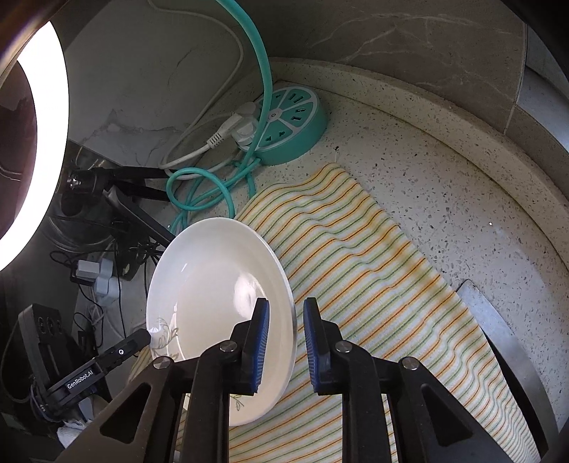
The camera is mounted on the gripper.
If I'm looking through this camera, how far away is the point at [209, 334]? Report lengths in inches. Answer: 7.3
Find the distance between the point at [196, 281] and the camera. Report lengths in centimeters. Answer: 20.5
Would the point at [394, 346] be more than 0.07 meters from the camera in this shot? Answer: yes
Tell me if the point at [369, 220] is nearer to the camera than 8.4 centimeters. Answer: no
